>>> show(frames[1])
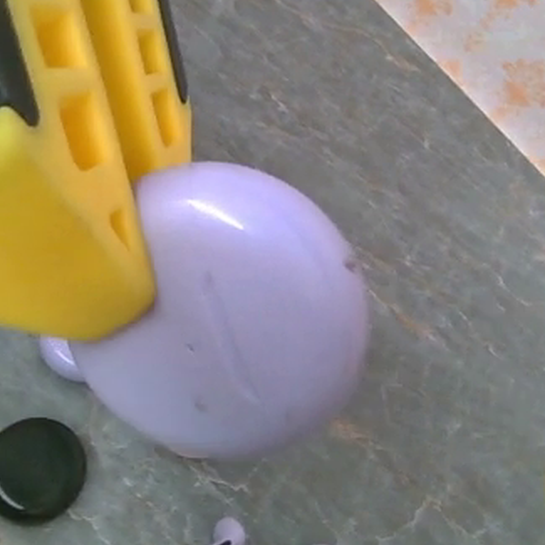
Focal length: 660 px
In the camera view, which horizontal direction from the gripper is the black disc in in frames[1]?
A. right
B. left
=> B. left
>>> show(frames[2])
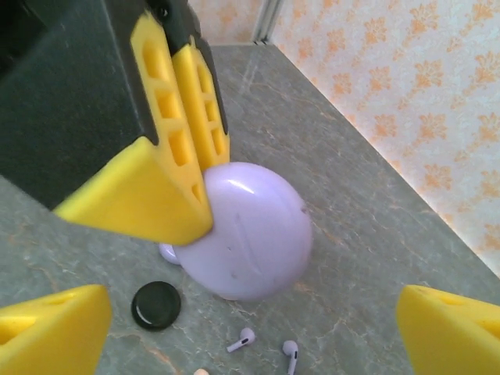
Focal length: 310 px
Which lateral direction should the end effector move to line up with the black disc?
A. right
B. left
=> B. left
